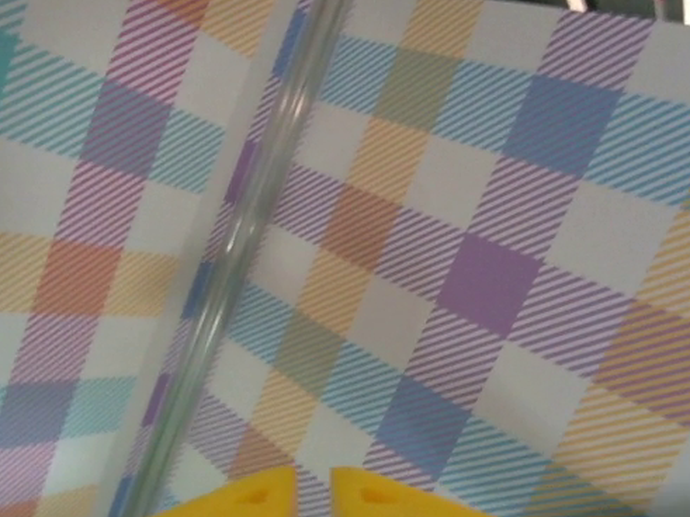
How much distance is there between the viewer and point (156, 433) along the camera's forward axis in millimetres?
789

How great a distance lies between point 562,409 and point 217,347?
18.35 inches

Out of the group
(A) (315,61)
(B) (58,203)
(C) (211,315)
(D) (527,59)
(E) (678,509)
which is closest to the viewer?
(E) (678,509)

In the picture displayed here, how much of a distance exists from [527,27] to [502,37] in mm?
27

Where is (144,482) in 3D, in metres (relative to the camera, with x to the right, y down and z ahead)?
(-0.302, 0.337, 0.792)

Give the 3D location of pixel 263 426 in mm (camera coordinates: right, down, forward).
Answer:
(-111, 227, 731)

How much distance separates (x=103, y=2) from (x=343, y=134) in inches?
12.26

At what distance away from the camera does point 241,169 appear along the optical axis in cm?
73.9

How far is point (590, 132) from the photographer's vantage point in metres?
0.558

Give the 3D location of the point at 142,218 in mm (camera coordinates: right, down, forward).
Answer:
(-240, -47, 642)

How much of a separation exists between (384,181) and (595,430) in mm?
350

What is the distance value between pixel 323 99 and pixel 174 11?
0.732 ft

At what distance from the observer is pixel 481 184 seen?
0.610 metres

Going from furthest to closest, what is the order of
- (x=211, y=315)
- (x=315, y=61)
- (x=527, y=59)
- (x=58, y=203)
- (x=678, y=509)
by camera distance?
(x=211, y=315) > (x=315, y=61) > (x=527, y=59) > (x=58, y=203) > (x=678, y=509)

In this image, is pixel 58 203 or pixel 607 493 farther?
pixel 58 203

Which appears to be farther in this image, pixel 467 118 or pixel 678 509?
pixel 467 118

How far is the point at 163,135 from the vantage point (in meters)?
0.624

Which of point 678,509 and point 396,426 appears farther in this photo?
point 396,426

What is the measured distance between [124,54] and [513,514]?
0.610m

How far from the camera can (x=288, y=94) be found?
0.735 meters

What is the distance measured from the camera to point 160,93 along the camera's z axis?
601 mm

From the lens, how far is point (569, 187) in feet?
1.845

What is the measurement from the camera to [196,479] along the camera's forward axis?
30.86 inches
